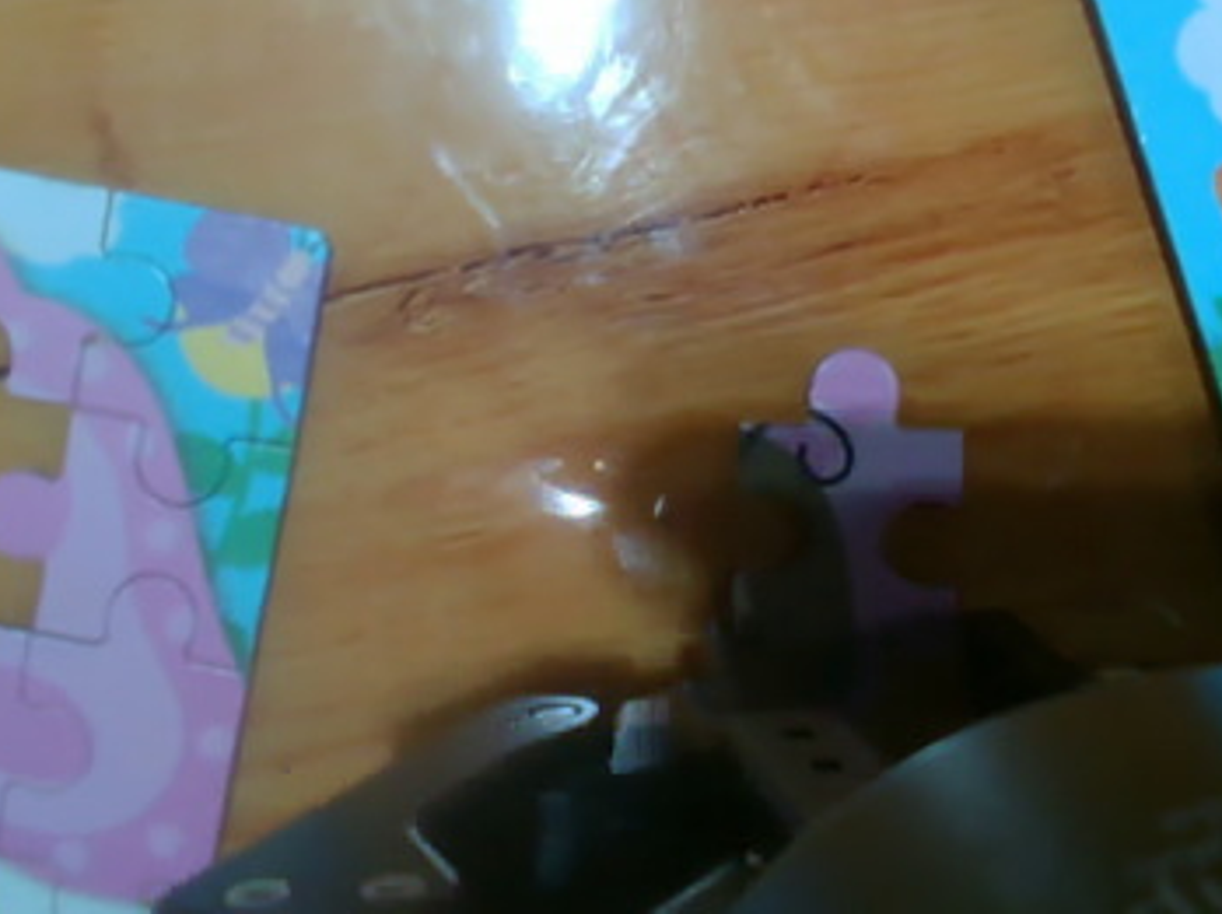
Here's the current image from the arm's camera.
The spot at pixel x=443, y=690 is 0.00 meters above the table.
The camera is 0.22 meters above the table.
